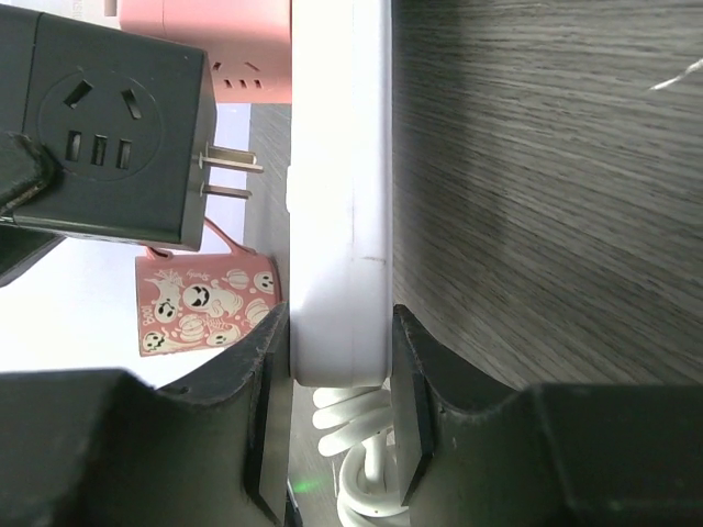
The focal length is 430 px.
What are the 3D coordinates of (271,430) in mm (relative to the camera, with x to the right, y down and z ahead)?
(-18, 36, 93)

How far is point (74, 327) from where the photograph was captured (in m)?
0.573

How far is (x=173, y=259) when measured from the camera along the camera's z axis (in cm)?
36.5

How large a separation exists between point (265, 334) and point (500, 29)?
0.123m

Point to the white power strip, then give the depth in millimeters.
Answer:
(342,220), 125 millimeters

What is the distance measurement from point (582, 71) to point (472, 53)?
48 mm

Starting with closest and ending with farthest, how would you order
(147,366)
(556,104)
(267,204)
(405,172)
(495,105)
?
(556,104)
(495,105)
(405,172)
(267,204)
(147,366)

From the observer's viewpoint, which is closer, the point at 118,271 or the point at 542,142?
the point at 542,142

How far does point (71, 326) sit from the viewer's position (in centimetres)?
57.1

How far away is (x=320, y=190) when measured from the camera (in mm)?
125

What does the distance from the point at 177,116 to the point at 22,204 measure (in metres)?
0.047

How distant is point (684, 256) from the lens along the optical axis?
9.5cm

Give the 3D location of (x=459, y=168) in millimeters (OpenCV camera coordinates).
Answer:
(40, -36, 163)

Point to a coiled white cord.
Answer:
(352, 423)

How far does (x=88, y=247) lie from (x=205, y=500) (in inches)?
22.16

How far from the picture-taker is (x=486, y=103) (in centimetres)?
14.8

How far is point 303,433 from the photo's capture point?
0.348 metres

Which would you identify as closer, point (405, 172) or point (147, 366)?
point (405, 172)

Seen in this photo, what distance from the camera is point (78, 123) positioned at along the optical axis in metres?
0.115
